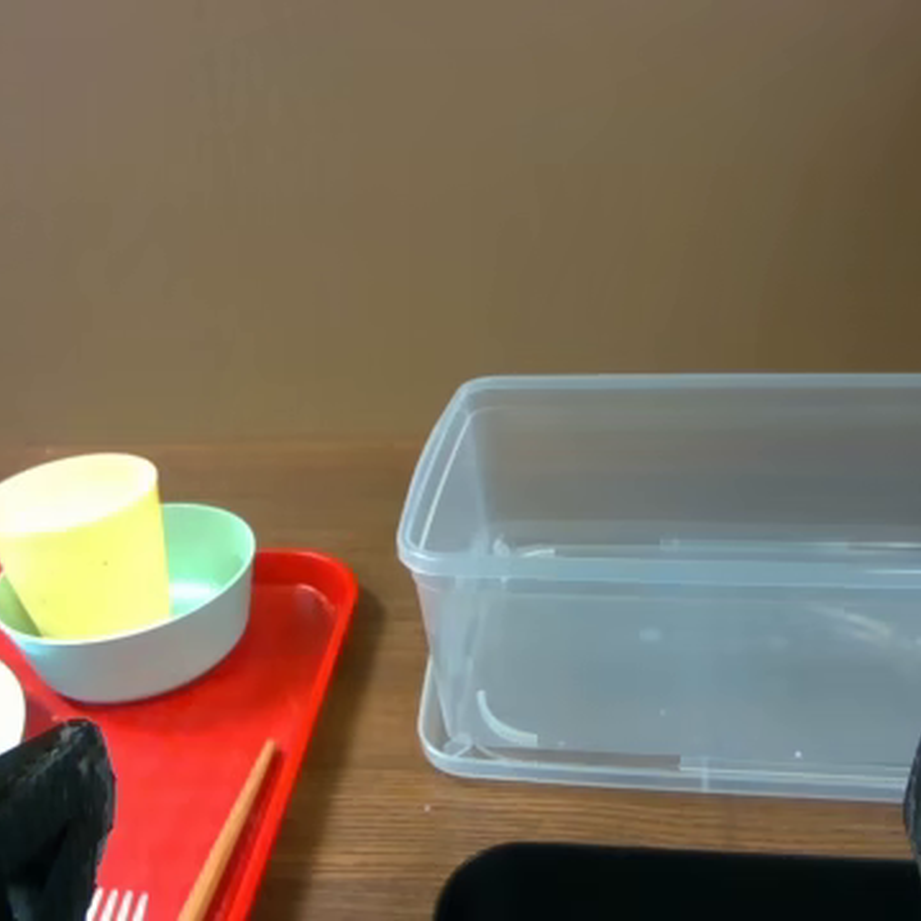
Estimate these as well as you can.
> Which side should the yellow cup be moved toward, right or left in this photo, to come in line with the gripper?
right
> To reach the bowl at (139, 663), which vertical direction in the picture must the yellow cup travel?
down
> Considering only horizontal position, should the bowl at (139, 663) be moved right or left to be centred in the frame?
right
